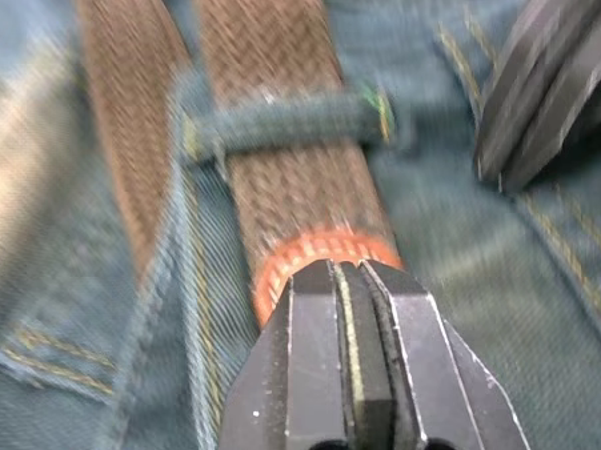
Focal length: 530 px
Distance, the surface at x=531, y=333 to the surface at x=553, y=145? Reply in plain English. The actual distance between the surface at x=531, y=333 and the surface at x=553, y=145 is close to 0.040 m.
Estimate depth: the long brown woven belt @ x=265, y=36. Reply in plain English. The distance from the camera to the long brown woven belt @ x=265, y=36 is 0.136 m.
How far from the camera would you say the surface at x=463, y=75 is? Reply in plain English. From the look of it, the surface at x=463, y=75 is 0.129 m from the camera.
